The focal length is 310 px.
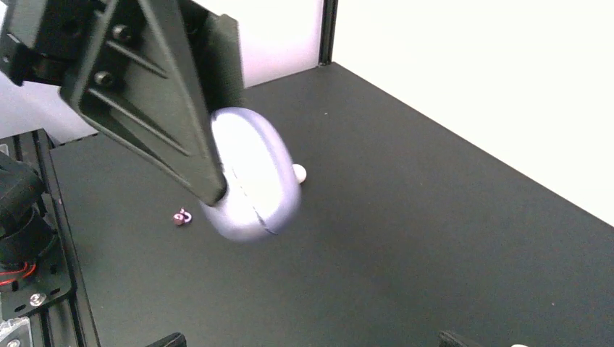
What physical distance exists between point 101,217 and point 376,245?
1.379ft

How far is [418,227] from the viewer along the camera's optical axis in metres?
0.495

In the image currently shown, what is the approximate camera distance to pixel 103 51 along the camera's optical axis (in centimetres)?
12.6

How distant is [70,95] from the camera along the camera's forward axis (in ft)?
0.437

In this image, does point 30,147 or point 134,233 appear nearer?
point 134,233

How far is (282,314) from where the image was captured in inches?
15.27

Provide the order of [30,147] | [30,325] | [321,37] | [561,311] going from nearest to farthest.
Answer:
[30,325] < [561,311] < [30,147] < [321,37]

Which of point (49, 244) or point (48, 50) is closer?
point (48, 50)

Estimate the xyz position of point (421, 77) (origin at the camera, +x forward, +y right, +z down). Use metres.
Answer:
(0.724, 0.274, -0.225)

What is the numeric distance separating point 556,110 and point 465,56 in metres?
0.190

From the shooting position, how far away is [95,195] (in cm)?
50.7

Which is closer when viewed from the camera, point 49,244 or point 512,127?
point 49,244

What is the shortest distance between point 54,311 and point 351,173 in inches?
18.47

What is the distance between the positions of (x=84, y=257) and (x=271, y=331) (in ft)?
0.917

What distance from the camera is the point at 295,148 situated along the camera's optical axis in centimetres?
62.0

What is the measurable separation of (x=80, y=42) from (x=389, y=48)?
0.749 m

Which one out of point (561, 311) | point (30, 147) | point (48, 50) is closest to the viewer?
point (48, 50)

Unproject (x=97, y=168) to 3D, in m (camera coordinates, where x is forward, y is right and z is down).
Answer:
(0.552, -0.366, -0.011)

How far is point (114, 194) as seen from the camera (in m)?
0.512

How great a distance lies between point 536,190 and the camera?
57.0cm

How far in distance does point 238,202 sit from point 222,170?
1.5 cm

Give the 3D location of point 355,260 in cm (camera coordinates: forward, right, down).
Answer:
(44.7, 7.4, 12.3)

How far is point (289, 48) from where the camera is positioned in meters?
0.869
